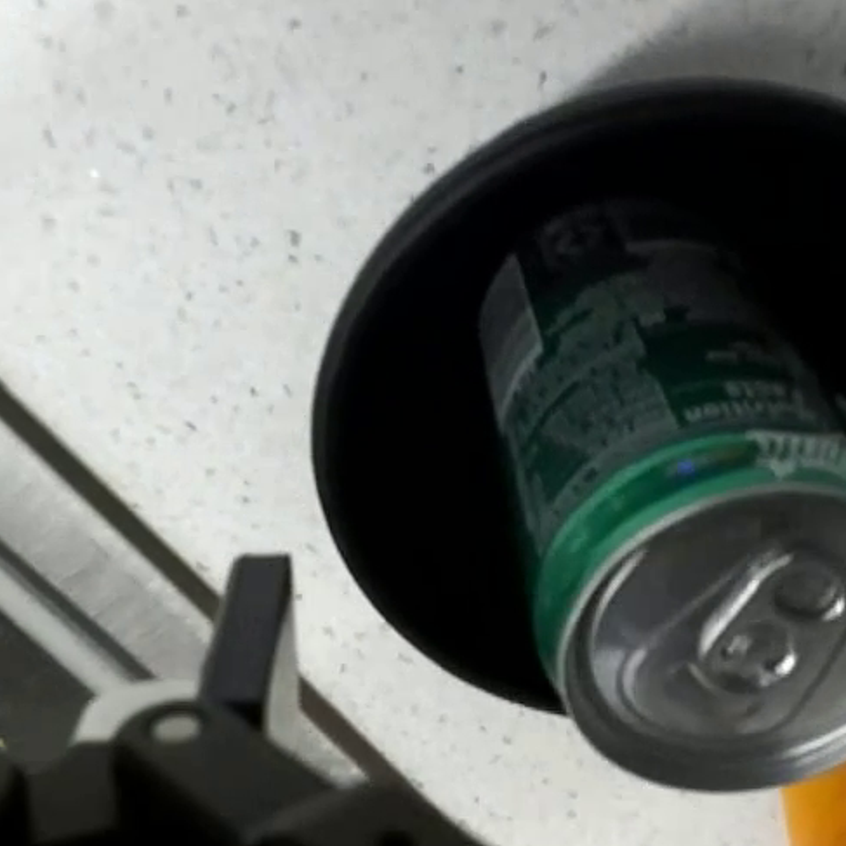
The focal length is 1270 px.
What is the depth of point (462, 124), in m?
0.247
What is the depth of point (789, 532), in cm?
17.1
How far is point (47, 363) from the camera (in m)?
0.278
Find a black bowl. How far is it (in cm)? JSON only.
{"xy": [403, 454], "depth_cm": 25.0}
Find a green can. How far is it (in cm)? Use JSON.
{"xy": [664, 383], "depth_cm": 18.7}
